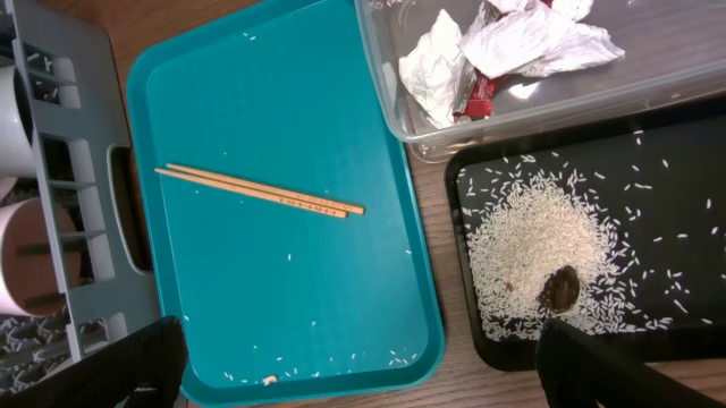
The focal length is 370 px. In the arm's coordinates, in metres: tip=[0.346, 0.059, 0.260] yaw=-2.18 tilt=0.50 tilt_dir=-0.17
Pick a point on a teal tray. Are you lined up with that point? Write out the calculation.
Teal tray: at (296, 289)
Going straight down, the gripper lands at: (423, 247)
Offset right in the picture ≈ -0.132 m
Offset up in the picture ≈ -0.050 m
Picture right, in the arm's axes = (cos(yaw), sin(yaw)) = (cos(-2.18), sin(-2.18)) = (-0.572, -0.820)
Picture up, in the arm's axes = (-sin(yaw), cos(yaw)) = (0.820, -0.572)
Move = offset right × picture right + offset up × picture up = -0.132 × (-0.572, -0.820) + (-0.050) × (0.820, -0.572) = (0.035, 0.137) m
Goal = tip + move = (0.346, 0.059) + (0.035, 0.137) = (0.381, 0.196) m
Length of the move = √(0.035² + 0.137²) = 0.141 m
Lined up (within 0.02 m)? 0.141 ≥ 0.02, so no
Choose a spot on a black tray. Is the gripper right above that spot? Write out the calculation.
Black tray: at (684, 129)
Going straight down, the gripper lands at: (423, 247)
Offset right in the picture ≈ 0.212 m
Offset up in the picture ≈ 0.100 m
Picture right, in the arm's axes = (cos(yaw), sin(yaw)) = (cos(-2.18), sin(-2.18)) = (-0.572, -0.820)
Picture up, in the arm's axes = (-sin(yaw), cos(yaw)) = (0.820, -0.572)
Move = offset right × picture right + offset up × picture up = 0.212 × (-0.572, -0.820) + 0.100 × (0.820, -0.572) = (-0.039, -0.231) m
Goal = tip + move = (0.346, 0.059) + (-0.039, -0.231) = (0.307, -0.172) m
Length of the move = √((-0.039)² + (-0.231)²) = 0.234 m
Lined up (within 0.02 m)? 0.234 ≥ 0.02, so no
